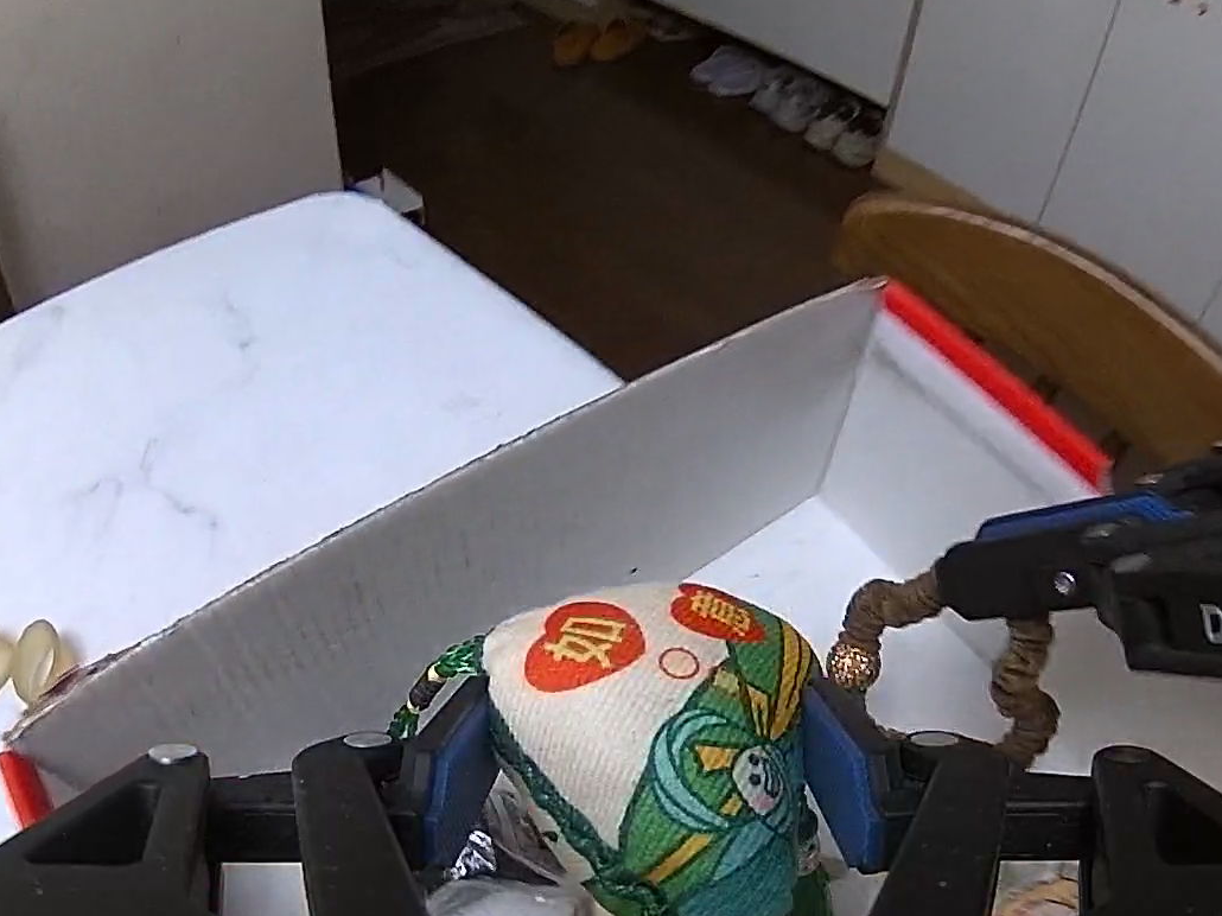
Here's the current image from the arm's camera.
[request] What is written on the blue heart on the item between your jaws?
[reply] The heart is red, not blue; it has a yellow Chinese character.
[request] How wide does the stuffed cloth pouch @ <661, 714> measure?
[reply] 54mm
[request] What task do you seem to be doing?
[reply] You seem to be using your gripper to pick up or place a decorated cloth pouch at an open box.
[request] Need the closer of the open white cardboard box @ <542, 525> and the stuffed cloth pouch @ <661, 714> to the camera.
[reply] the stuffed cloth pouch
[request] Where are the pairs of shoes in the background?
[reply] On the floor, by the white cabinets
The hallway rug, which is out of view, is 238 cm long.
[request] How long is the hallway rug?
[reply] The hallway rug is 238 cm long.
